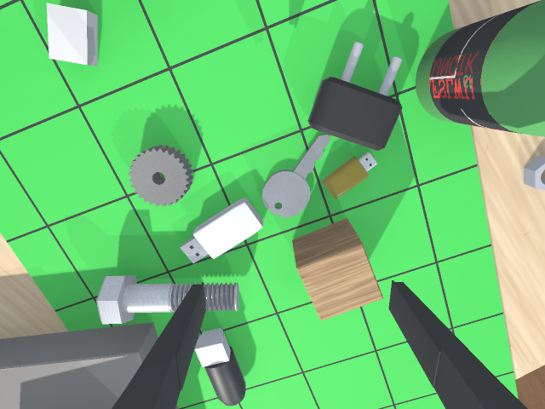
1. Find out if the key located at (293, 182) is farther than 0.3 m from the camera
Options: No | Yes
No
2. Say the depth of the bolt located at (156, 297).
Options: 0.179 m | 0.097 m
0.179 m
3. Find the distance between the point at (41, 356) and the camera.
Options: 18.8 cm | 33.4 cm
18.8 cm
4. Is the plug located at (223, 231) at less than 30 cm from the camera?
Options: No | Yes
Yes
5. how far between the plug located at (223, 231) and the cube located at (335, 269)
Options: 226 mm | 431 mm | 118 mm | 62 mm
62 mm
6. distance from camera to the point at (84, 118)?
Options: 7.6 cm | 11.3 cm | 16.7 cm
16.7 cm
